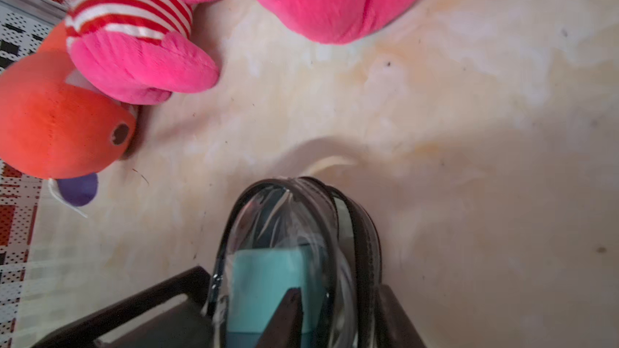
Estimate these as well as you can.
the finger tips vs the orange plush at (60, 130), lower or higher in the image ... lower
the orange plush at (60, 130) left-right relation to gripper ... left
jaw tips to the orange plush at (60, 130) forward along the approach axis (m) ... 0.13
